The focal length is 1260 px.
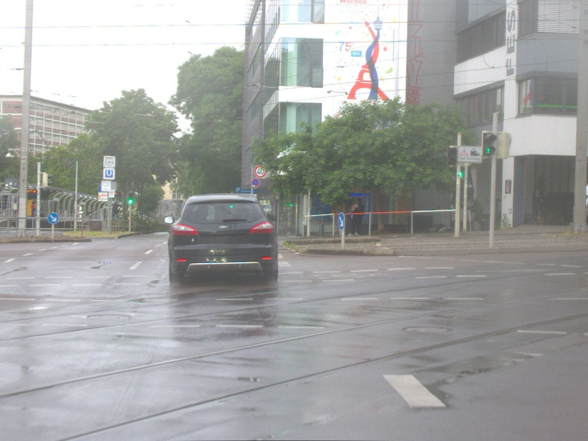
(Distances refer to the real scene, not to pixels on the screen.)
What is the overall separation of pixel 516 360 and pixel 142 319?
16.0 ft

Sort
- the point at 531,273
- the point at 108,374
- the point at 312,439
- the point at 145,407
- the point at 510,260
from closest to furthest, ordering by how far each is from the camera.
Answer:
the point at 312,439 → the point at 145,407 → the point at 108,374 → the point at 531,273 → the point at 510,260

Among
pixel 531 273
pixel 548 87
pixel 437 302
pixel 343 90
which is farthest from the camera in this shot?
pixel 343 90

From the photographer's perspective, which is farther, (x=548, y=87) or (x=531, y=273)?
(x=548, y=87)

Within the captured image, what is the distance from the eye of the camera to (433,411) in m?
9.12

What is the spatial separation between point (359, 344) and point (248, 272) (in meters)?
7.91

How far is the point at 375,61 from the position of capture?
200 ft

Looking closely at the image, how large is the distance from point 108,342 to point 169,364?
1.80m

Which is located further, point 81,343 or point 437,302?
point 437,302

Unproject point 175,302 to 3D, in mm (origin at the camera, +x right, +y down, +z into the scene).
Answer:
(-1614, 1111, 17135)

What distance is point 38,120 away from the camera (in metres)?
54.0

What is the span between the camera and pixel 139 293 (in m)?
18.8

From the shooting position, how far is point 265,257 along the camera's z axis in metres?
19.7

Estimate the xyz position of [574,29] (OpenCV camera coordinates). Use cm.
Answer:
(1080, -730, 4868)

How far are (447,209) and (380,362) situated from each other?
47.9 m

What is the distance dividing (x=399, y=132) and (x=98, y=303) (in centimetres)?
3710

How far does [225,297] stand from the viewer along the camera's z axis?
1793cm

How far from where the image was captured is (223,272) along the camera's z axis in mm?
20417

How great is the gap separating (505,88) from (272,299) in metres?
36.0

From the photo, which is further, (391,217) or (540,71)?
(391,217)

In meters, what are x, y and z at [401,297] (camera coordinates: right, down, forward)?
(1.51, 1.07, 17.72)

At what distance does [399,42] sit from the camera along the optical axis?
200ft

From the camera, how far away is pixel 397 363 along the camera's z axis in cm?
1144
